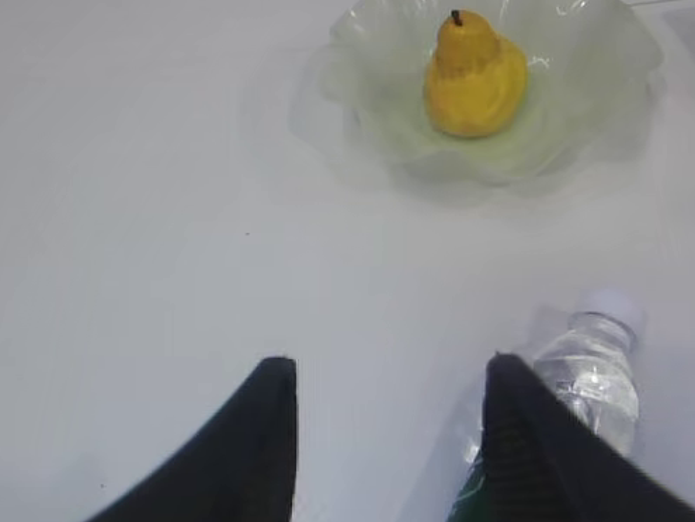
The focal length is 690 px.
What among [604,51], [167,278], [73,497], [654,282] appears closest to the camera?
[73,497]

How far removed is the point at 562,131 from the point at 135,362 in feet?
1.015

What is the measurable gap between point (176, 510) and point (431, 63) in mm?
405

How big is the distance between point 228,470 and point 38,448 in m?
0.327

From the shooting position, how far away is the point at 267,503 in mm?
97

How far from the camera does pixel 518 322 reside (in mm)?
382

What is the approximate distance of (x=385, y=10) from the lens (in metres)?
0.491

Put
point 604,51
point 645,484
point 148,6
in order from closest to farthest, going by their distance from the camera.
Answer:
point 645,484 → point 604,51 → point 148,6

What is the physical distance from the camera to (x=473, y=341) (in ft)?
1.236

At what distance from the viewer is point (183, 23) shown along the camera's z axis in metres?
0.594

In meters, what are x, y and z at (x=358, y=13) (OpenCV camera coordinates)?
(0.008, -0.176, 0.481)

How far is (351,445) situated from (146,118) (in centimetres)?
30.6

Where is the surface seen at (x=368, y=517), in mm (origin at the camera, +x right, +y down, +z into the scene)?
(10, 118, 328)

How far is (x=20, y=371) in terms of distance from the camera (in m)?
0.398

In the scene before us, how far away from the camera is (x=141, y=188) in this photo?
18.83 inches

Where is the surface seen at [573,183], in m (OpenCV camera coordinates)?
(0.147, -0.050, 0.440)

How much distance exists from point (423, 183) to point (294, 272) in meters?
0.107

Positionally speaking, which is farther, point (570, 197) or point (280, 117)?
point (280, 117)

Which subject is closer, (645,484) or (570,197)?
(645,484)

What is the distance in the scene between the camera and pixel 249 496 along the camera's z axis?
86mm

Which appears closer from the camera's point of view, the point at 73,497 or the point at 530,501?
the point at 530,501

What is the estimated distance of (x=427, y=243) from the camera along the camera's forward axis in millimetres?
422

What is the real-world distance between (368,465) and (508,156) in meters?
0.226
